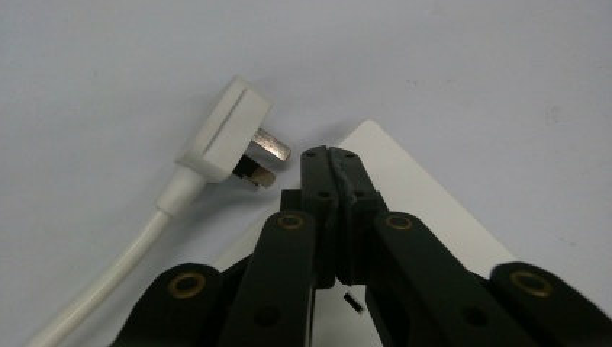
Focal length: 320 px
Measured from the camera, the spot at pixel (80, 82) is 0.137 meters away.
Comparing how far the spot at pixel (353, 19) and the power strip near (440, 217) are from the camera, the farther is the spot at pixel (353, 19).
In this image, the depth of the spot at pixel (509, 211) is roughly 0.150 meters.
Along the camera's viewing axis, the spot at pixel (168, 206) is 0.107 meters out.
